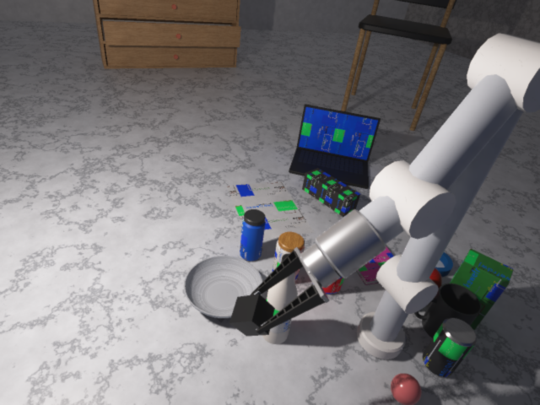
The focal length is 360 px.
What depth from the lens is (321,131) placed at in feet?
4.879

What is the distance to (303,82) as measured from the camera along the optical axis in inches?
93.61

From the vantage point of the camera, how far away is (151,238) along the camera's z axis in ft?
3.288

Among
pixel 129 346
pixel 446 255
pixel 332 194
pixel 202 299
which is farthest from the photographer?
pixel 332 194

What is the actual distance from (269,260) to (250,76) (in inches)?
66.57

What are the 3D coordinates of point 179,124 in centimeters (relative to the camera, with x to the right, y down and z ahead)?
(-41.5, -35.7, 162.6)

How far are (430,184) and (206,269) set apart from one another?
1.965ft

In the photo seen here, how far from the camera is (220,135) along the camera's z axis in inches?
62.35

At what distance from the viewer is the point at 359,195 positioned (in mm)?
1183

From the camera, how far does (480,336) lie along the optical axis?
859mm

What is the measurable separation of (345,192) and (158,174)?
0.660 meters

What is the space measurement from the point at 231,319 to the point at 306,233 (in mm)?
601

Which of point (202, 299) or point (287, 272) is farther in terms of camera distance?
point (202, 299)

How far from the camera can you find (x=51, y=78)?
1.901 m

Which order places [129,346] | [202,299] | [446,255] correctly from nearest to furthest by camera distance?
[129,346], [202,299], [446,255]

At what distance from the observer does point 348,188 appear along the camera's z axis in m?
1.204

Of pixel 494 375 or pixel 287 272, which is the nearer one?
pixel 287 272

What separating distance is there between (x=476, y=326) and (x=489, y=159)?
53.2cm

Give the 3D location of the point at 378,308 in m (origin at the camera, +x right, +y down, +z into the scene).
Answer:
(0.233, 0.227, 0.764)

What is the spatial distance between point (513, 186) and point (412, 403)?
1.212 metres

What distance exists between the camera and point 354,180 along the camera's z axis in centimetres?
137.5

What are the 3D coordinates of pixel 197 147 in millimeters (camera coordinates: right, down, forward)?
(-298, -228, 1470)

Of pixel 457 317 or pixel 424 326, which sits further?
pixel 424 326
